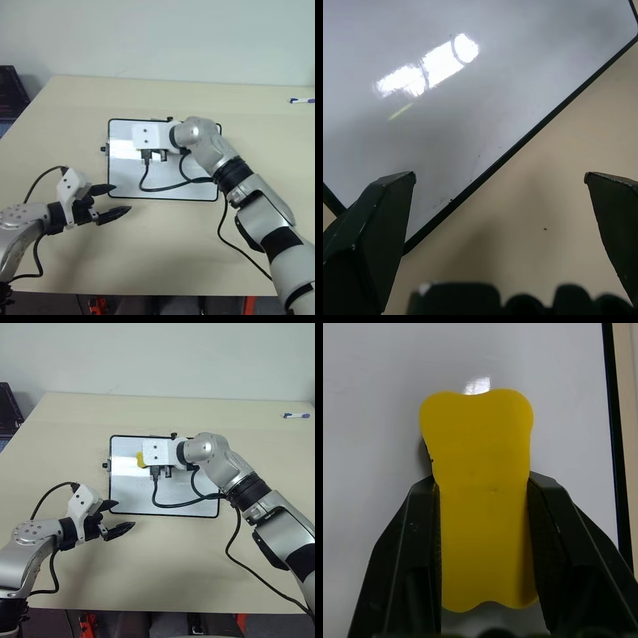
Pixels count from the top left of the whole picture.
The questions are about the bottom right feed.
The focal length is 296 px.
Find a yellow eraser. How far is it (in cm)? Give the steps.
Position in the image: (478, 495)
Endpoints: (475, 393), (486, 600)
Size in the image = √((486 − 475)² + (600 − 393)²) = 207 px
Real size ≈ 6.2 cm
Depth = focal length × real size ÷ size in the image = 296 × 6.2 ÷ 207 = 8.9 cm
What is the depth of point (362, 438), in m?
0.107
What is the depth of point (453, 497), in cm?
8.8
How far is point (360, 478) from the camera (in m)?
0.104
